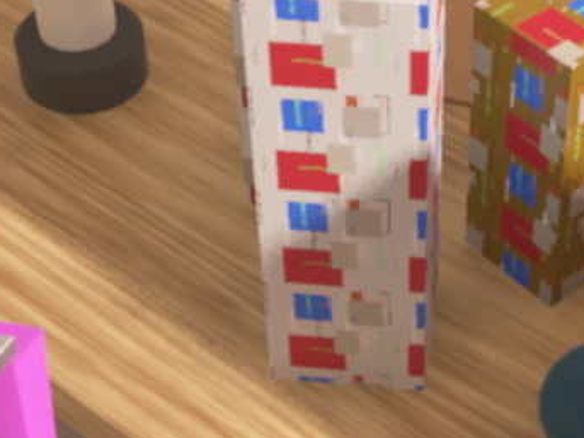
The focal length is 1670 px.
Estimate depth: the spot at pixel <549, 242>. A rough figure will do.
approximately 766 mm
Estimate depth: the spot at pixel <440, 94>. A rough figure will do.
approximately 716 mm
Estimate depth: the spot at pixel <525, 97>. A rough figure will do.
approximately 730 mm
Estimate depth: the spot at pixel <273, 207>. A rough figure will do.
approximately 693 mm
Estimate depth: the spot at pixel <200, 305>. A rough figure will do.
approximately 804 mm
